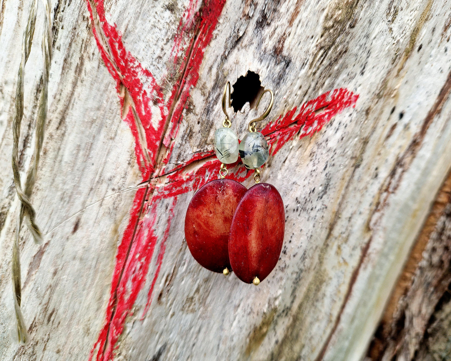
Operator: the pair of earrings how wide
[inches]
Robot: ~1.2 inches
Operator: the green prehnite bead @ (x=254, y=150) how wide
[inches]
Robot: ~0.4 inches
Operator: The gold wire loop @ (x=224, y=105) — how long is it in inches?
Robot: ~0.6 inches
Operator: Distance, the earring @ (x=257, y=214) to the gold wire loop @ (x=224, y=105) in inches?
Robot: ~1.5 inches
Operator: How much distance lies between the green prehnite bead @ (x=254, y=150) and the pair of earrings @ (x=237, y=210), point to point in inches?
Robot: ~0.9 inches
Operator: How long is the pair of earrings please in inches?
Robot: ~2.5 inches
